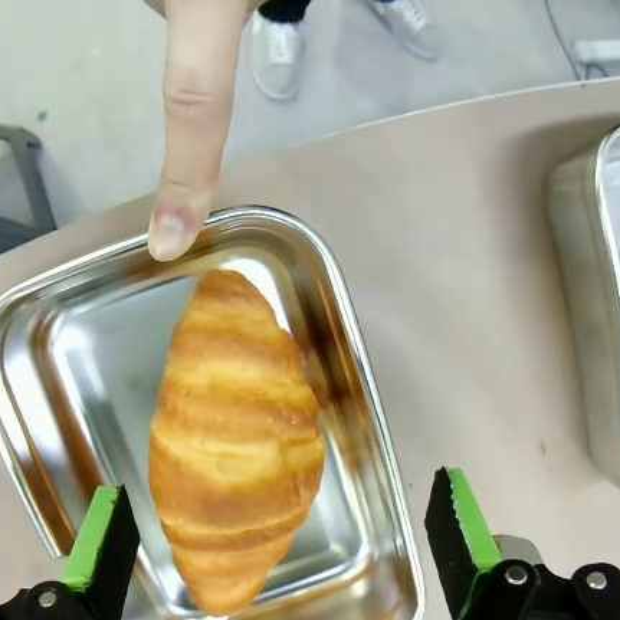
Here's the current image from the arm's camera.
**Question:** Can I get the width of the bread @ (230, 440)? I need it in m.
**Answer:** About 0.06 m, judging by the image.

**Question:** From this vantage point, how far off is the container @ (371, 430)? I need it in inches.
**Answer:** It's 7 in away.

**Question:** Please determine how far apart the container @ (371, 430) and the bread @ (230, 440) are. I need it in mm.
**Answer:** It comes to 48 mm.

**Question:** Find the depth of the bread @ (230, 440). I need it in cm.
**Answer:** Roughly 18 cm.

